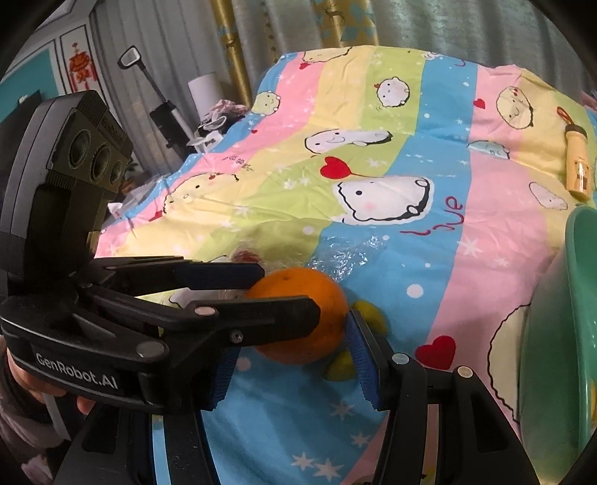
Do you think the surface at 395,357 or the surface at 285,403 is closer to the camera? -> the surface at 395,357
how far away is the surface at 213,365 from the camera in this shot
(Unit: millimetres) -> 70 millimetres
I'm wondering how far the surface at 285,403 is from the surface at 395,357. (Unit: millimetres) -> 84 millimetres
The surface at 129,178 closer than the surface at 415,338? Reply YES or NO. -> NO
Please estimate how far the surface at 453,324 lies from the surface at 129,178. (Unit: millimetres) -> 2545 millimetres
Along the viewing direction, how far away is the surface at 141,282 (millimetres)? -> 115 millimetres
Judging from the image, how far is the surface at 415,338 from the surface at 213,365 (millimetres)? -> 126 millimetres
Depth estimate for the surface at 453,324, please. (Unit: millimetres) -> 128 millimetres
